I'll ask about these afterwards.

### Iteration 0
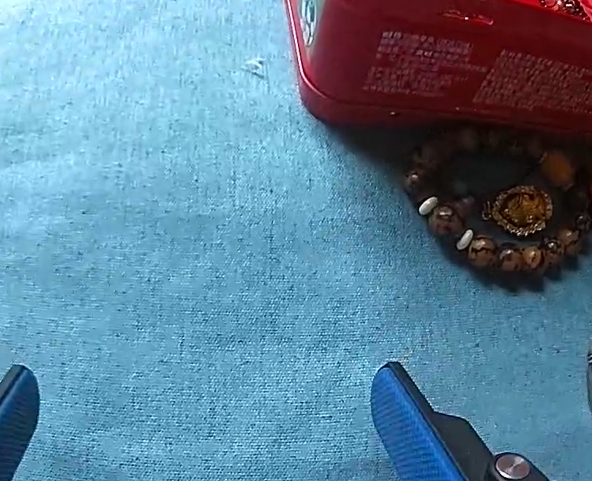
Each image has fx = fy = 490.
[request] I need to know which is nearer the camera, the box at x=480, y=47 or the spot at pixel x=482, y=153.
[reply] The box at x=480, y=47, it seems.
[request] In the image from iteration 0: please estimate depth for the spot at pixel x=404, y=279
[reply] 6 inches, roughly.
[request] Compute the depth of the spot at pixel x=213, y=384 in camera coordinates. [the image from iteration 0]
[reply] Roughly 5 inches from the viewpoint.

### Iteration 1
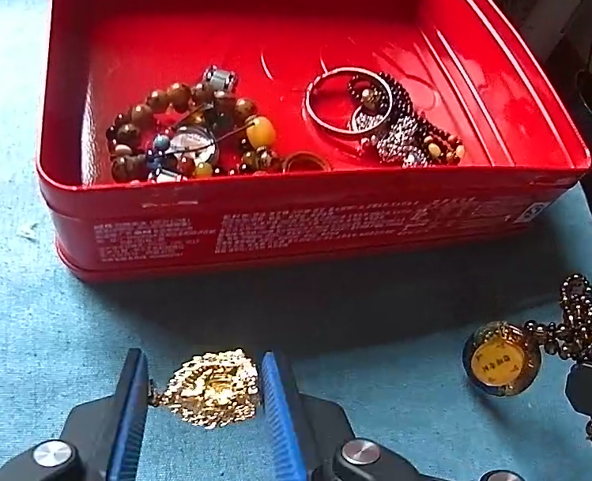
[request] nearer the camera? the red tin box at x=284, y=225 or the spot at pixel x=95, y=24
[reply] The red tin box at x=284, y=225 is closer.
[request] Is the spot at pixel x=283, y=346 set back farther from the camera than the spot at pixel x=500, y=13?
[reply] no
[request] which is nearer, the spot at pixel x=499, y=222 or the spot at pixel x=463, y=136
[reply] It's the spot at pixel x=499, y=222.
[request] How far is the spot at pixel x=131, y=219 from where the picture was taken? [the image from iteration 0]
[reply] Maybe 6 inches.
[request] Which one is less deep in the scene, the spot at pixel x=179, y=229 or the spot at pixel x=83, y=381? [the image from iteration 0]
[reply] The closer one is the spot at pixel x=83, y=381.
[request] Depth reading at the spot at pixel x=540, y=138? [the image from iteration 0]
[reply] About 7 inches.
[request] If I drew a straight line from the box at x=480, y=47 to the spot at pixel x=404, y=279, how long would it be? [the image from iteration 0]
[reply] Around 3 inches.
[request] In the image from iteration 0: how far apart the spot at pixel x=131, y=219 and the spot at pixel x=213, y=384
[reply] Somewhere around 2 inches.
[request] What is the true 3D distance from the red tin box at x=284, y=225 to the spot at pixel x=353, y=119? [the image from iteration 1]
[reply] Looks like 4 inches.
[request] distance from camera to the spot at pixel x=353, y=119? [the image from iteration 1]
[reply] 11 inches from the camera.
